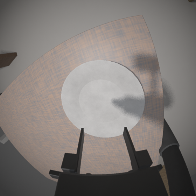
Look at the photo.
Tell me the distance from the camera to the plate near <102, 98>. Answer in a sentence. It's roughly 0.250m from the lens.
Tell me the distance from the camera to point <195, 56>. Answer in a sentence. It's roughly 0.616m from the lens.
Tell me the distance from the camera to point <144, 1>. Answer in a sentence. It's roughly 0.542m from the lens.
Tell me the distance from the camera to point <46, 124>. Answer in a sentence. It's roughly 0.349m from the lens.
